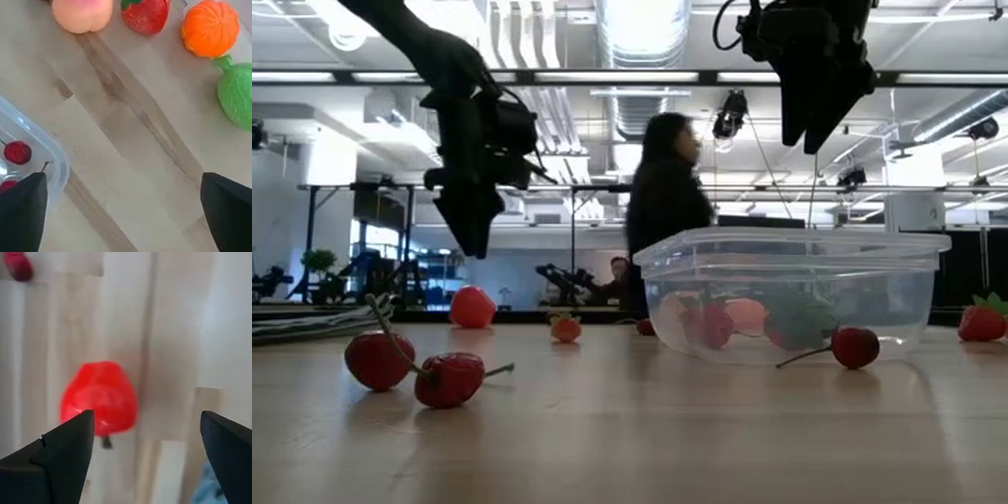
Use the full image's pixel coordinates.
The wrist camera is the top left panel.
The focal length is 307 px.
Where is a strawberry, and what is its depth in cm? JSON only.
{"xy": [144, 7], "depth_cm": 25.8}
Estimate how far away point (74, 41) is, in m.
0.288
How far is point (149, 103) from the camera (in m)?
0.298
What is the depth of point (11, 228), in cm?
7.2
